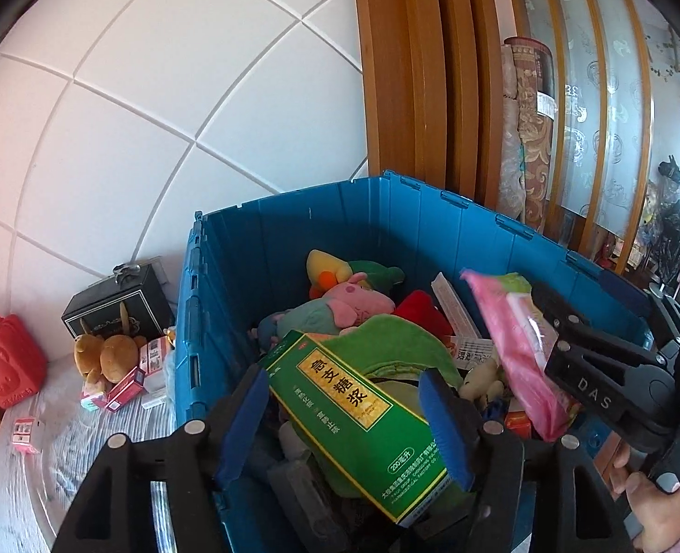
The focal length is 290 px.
Question: At what distance from the camera does the surface at (406, 257) appear?
Answer: Approx. 54.6 cm.

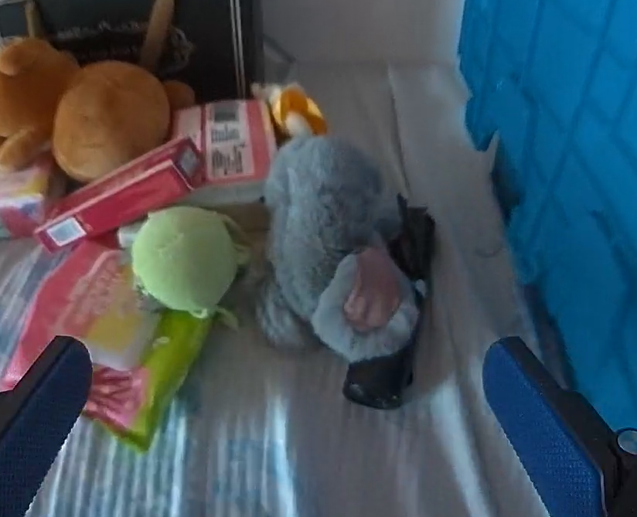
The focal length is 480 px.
Question: At what distance from the camera does the surface at (565, 110) appear?
Answer: Approx. 19.1 cm.

